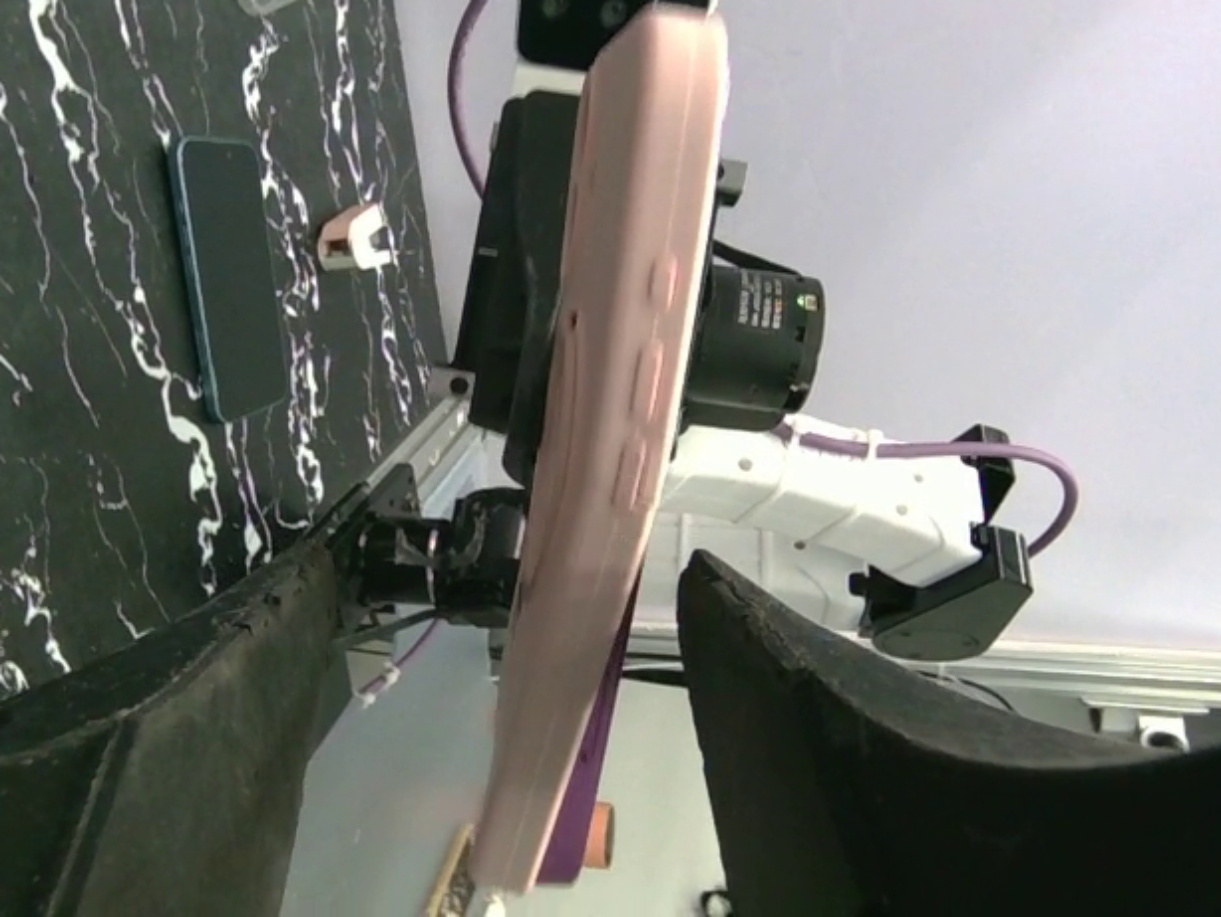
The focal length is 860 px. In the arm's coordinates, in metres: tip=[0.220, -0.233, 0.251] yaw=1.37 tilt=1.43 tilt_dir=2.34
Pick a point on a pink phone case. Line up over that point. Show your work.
Pink phone case: at (657, 86)
Spot straight below the gripper: (501, 550)
Gap right in the picture ≈ -0.039 m (measured in the arm's xy plane; from this camera angle, the point appears right of the landing spot)
Gap up in the picture ≈ 0.060 m
Picture right, in the arm's axes = (cos(yaw), sin(yaw)) = (cos(1.37), sin(1.37)) = (0.199, 0.980)
Picture up, in the arm's axes = (-sin(yaw), cos(yaw)) = (-0.980, 0.199)
Move = gap right · picture right + gap up · picture up = -0.039 · (0.199, 0.980) + 0.060 · (-0.980, 0.199) = (-0.067, -0.026) m
New position = tip + move = (0.220, -0.233) + (-0.067, -0.026) = (0.153, -0.259) m
Distance to move = √((-0.067)² + (-0.026)²) = 0.072 m
Lined up before the move (within 0.02 m)? 0.072 ≥ 0.02, so no
